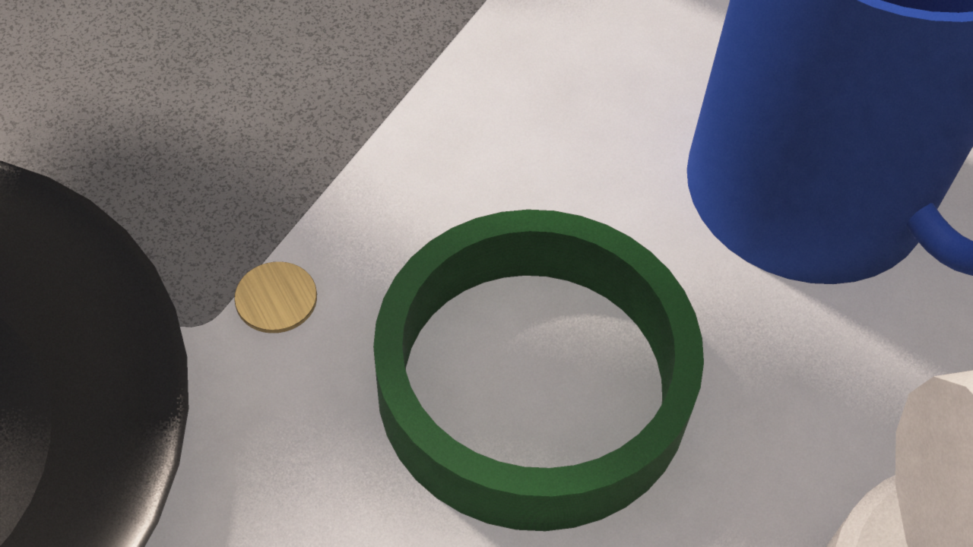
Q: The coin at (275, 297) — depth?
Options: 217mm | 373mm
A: 373mm
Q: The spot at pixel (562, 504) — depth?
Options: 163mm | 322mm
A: 322mm
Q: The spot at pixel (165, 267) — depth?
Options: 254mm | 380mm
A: 380mm
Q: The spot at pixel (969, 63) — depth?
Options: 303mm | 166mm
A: 303mm
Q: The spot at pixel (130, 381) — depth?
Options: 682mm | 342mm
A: 342mm
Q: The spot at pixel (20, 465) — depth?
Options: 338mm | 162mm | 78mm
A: 338mm
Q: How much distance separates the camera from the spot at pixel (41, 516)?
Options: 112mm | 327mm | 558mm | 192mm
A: 327mm
